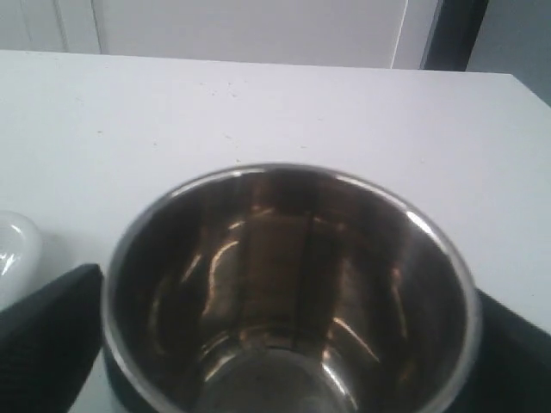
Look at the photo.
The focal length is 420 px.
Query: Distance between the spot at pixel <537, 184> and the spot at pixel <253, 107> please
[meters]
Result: About 0.185 m, straight-line.
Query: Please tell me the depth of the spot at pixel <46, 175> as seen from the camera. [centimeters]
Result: Depth: 22.9 cm.
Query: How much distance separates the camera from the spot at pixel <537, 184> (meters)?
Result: The depth is 0.241 m.
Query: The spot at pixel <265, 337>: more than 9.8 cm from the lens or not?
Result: yes
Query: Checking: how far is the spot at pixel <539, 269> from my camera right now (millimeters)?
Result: Roughly 188 mm.
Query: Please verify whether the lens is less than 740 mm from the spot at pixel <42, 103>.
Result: yes
